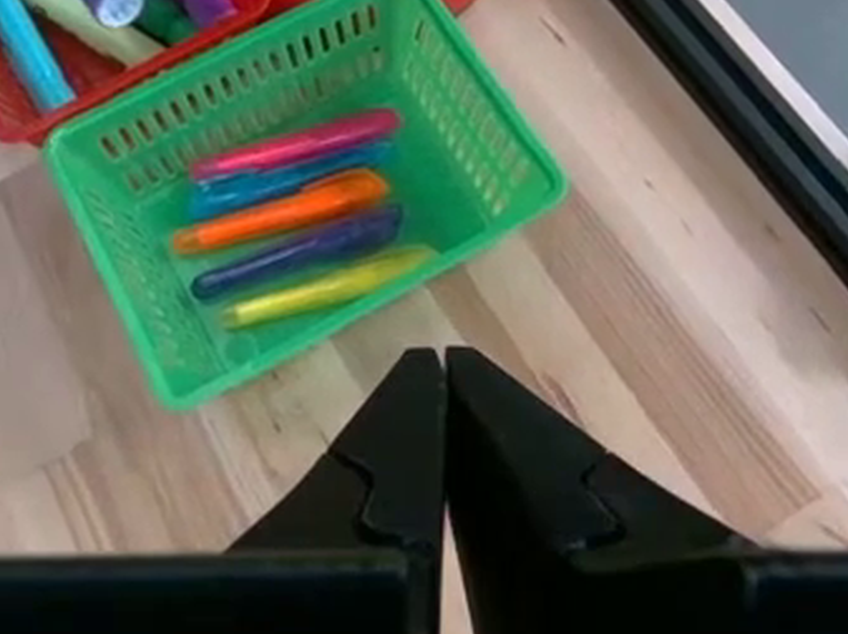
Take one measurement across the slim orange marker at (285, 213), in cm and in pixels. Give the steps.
Physical span ≈ 8.6 cm
Edge pixels: (178, 249), (383, 181)
Span in pixels = √((383 − 178)² + (249 − 181)²) = 216 px
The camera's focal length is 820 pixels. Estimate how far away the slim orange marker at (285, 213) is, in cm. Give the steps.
Distance = focal length × physical span ÷ span in pixels = 820 × 8.6 ÷ 216 = 32.6 cm
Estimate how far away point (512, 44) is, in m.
0.361
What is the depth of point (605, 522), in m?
0.061
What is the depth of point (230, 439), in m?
0.307
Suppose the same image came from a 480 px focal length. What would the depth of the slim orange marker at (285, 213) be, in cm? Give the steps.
Distance = focal length × physical span ÷ span in pixels = 480 × 8.6 ÷ 216 = 19.1 cm
